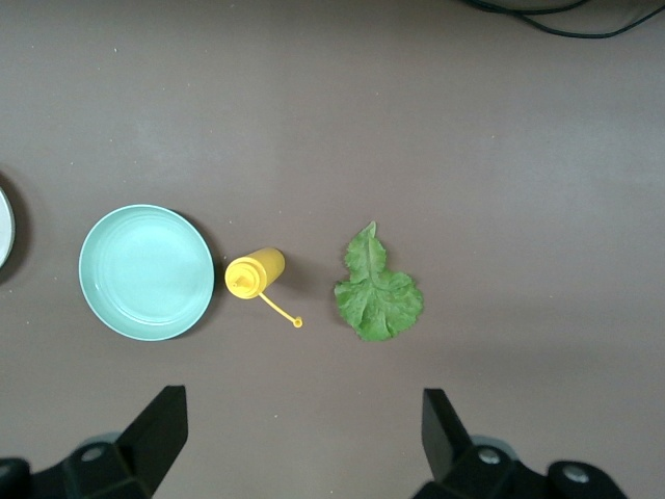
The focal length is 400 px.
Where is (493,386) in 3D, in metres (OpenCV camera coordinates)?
(0.237, 0.202, 0.599)

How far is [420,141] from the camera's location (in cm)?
56.4

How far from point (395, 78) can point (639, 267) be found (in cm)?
44.1

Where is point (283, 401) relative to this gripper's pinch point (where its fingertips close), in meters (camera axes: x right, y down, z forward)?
(-0.069, 0.171, 0.451)

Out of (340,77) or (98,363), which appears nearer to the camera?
(340,77)

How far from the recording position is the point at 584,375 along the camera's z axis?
59.2 centimetres

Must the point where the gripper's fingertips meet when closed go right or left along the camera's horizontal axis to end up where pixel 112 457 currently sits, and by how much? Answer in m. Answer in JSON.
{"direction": "left", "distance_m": 0.048}

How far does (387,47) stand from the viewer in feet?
1.809

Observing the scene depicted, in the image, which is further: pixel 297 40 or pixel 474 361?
pixel 474 361

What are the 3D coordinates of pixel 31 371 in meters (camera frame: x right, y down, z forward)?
(-0.475, 0.189, 0.624)

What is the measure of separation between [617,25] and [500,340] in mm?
460

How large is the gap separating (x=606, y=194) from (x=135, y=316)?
27.74 inches

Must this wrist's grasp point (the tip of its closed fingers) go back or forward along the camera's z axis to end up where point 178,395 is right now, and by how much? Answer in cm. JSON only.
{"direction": "back", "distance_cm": 2.1}

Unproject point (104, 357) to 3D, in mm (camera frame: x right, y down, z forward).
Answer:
(-357, 164, 617)

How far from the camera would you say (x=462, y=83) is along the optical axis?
1.814 ft

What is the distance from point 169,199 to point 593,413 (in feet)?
2.317

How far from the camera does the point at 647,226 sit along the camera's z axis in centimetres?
56.5

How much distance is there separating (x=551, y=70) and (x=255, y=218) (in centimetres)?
46.1

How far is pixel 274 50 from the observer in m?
0.557

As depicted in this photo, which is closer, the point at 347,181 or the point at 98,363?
the point at 347,181

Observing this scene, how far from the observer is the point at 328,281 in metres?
0.591

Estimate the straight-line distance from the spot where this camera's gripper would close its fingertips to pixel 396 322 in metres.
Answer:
0.436

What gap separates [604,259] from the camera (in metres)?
0.572

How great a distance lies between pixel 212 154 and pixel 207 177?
3.4 centimetres

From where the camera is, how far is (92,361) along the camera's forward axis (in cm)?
61.8
